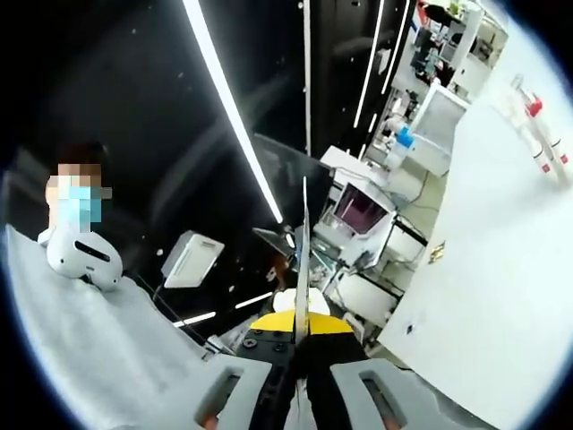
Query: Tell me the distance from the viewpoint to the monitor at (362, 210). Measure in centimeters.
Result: The monitor at (362, 210) lies at roughly 84.0 cm from the camera.
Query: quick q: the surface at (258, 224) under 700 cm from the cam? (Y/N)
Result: Y.
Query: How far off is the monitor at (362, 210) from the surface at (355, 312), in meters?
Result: The vector from the surface at (355, 312) to the monitor at (362, 210) has a length of 1.302 m.
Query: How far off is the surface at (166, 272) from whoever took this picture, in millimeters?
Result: The surface at (166, 272) is at a depth of 2015 mm.
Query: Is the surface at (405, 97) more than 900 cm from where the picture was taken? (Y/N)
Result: N.
